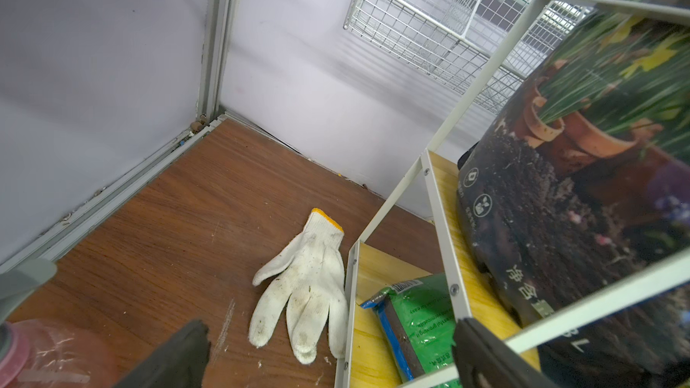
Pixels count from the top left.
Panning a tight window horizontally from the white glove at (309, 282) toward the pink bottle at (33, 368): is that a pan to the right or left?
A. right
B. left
B
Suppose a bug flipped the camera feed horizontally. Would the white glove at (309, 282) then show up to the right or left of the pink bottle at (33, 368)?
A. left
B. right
A
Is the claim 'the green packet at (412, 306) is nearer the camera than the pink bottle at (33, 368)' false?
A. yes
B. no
A
